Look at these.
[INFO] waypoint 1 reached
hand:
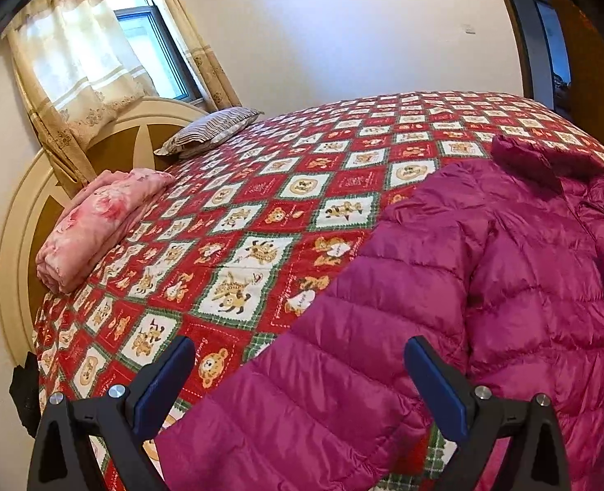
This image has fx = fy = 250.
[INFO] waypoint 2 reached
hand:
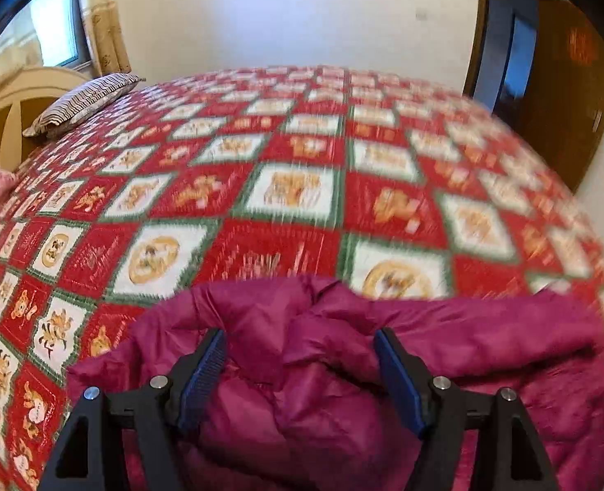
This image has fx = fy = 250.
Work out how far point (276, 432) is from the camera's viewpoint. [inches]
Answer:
It's 3.5in away.
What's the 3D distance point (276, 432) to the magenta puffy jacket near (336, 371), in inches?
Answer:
Looks like 1.6in.
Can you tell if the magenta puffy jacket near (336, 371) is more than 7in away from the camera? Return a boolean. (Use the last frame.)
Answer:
False
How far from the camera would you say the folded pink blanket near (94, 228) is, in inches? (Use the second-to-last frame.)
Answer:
21.3in or so.
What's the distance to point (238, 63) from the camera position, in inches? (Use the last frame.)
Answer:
Maybe 57.5in.
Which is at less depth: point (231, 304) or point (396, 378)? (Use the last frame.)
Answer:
Point (396, 378), it seems.
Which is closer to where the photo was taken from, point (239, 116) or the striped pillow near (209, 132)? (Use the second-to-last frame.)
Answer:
Should be the striped pillow near (209, 132).
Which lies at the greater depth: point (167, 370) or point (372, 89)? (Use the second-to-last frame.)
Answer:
Farther: point (372, 89)
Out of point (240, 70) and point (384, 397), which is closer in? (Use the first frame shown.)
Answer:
Closer: point (384, 397)
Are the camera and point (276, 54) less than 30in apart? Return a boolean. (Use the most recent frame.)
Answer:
False
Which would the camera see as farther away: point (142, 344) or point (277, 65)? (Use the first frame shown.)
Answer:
Probably point (277, 65).
